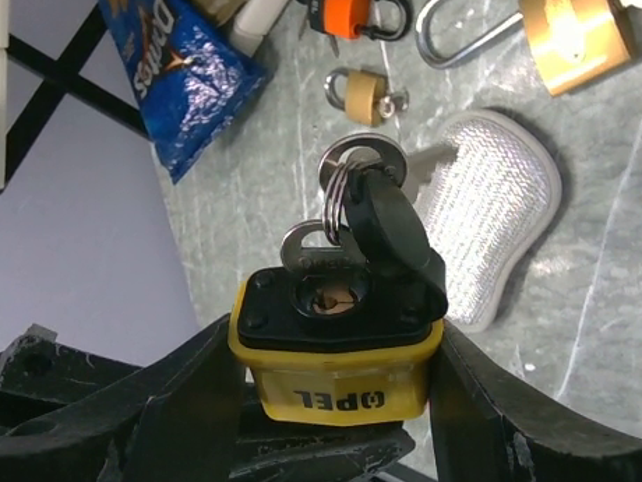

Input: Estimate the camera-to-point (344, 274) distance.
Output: 129mm
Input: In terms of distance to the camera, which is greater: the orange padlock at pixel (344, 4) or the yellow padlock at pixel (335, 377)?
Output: the orange padlock
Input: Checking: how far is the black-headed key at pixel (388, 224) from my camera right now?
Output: 121mm
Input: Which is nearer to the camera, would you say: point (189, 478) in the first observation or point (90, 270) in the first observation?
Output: point (189, 478) in the first observation
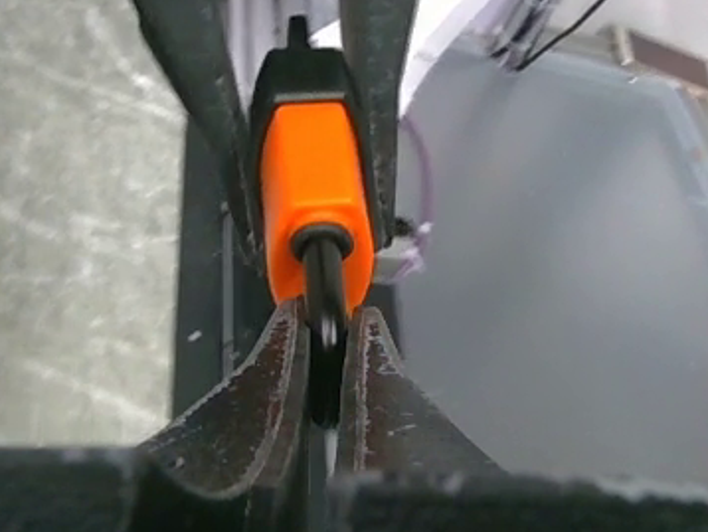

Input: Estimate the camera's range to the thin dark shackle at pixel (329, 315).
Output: 129mm
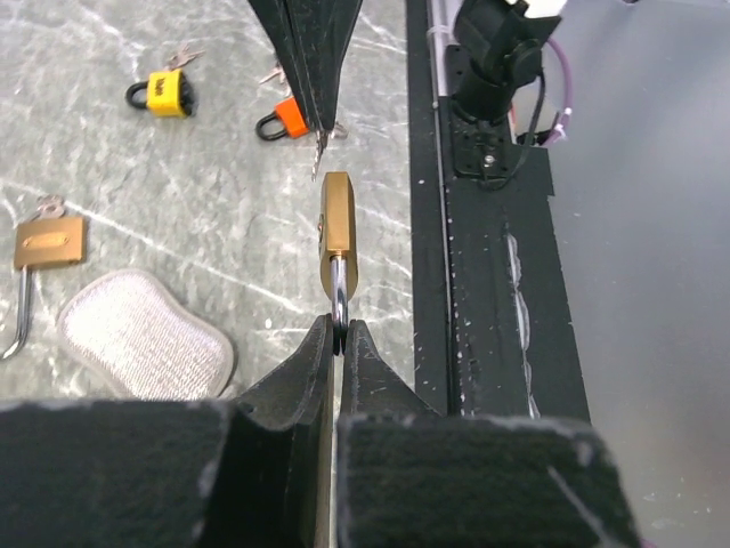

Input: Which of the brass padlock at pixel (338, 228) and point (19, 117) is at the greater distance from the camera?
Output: point (19, 117)
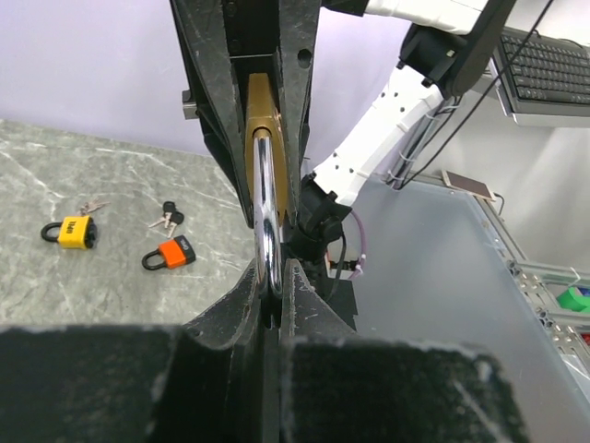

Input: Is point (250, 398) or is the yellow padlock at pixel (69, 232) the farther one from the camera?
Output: the yellow padlock at pixel (69, 232)
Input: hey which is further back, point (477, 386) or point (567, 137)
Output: point (567, 137)
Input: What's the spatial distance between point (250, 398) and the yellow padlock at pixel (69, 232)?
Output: 533mm
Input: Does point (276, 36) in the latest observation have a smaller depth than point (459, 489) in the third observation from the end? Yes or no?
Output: no
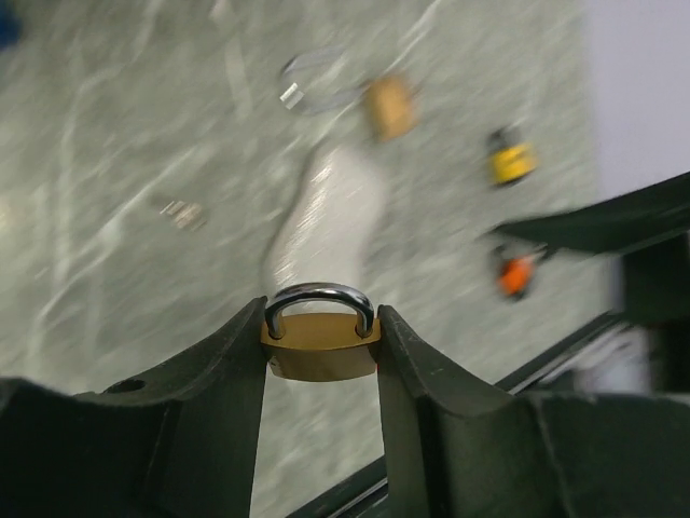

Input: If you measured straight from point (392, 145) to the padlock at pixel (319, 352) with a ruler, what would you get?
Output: 335mm
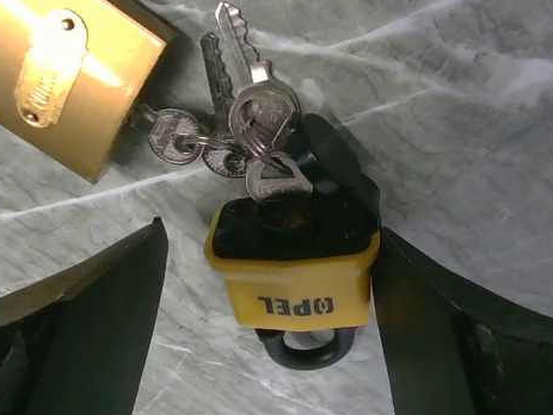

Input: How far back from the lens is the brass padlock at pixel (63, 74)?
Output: 125mm
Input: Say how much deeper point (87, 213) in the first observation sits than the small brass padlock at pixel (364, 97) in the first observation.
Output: 386mm
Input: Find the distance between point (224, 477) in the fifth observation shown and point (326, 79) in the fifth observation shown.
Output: 357mm
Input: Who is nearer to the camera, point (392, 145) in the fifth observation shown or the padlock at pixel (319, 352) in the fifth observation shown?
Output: the padlock at pixel (319, 352) in the fifth observation shown
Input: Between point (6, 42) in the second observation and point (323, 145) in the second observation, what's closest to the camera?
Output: point (323, 145) in the second observation
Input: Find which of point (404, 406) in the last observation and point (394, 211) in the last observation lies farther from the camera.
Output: point (394, 211) in the last observation
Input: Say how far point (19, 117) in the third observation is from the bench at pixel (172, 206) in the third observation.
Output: 202mm
